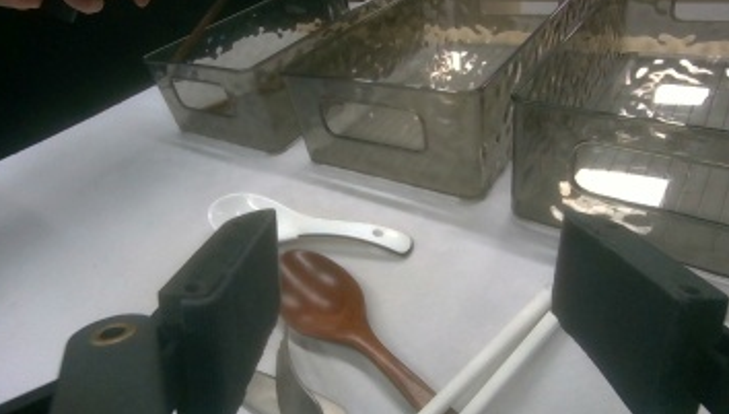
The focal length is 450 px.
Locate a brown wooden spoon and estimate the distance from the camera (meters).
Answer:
(326, 295), 0.227 meters

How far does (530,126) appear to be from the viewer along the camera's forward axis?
22.0 centimetres

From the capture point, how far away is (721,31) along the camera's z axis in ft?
1.17

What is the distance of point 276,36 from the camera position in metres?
0.54

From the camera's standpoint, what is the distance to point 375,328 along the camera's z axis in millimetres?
227

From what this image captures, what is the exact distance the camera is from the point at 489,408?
0.604 ft

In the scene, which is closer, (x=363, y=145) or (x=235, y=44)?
(x=363, y=145)

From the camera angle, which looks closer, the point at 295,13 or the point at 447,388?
the point at 447,388

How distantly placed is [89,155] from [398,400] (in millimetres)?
414

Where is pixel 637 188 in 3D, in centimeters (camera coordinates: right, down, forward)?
(13.7, -0.9, 22.0)

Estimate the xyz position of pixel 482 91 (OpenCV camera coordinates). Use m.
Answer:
(0.064, -0.062, 0.240)

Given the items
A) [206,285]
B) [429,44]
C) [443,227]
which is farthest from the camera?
[429,44]

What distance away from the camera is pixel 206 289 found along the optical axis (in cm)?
6.8

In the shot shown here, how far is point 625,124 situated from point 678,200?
0.197 ft

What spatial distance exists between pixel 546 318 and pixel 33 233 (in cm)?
38.2

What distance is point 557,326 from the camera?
0.20 meters

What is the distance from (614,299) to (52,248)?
38.3cm

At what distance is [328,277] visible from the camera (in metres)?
0.24
